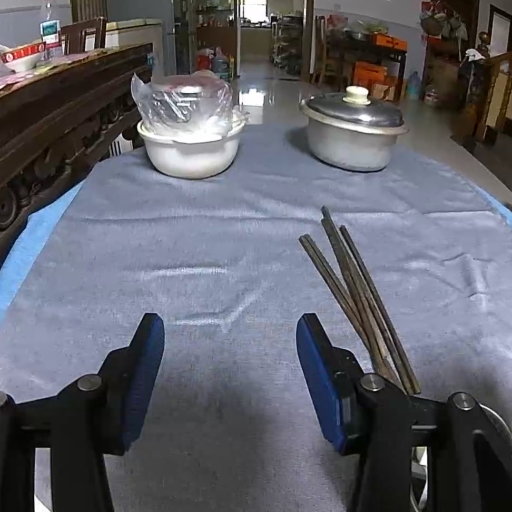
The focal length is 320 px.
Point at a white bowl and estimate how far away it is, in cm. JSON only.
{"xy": [182, 160], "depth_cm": 48.8}
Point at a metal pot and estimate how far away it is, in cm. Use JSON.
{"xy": [352, 129], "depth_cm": 48.4}
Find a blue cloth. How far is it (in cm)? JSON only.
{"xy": [42, 222], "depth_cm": 41.5}
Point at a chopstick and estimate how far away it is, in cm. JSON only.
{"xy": [390, 336], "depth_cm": 27.9}
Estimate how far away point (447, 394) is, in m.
0.222
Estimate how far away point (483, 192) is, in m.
0.524
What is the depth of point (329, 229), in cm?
41.3
